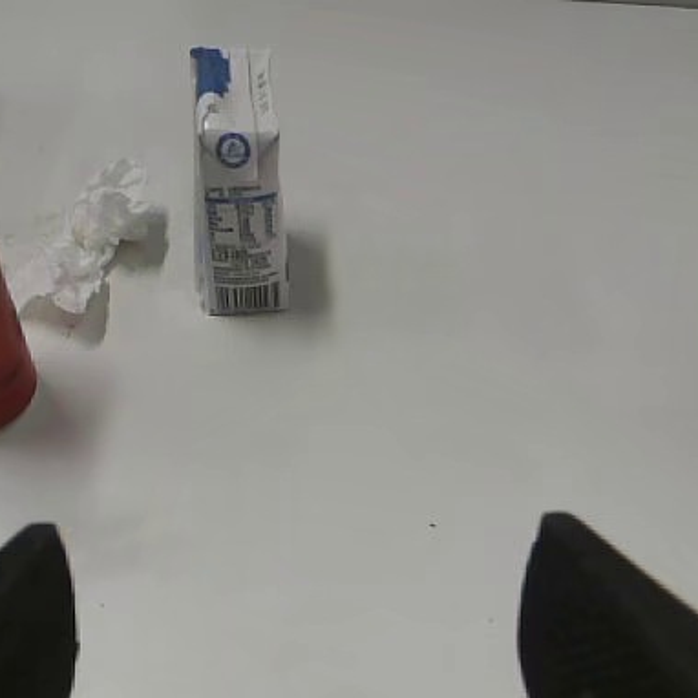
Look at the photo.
If the camera pans steadily, which direction, left or right, keeps the milk in view the longest? -> left
Suppose the picture is rotated 270 degrees counterclockwise. Is the milk then in the bottom or top half? -> top
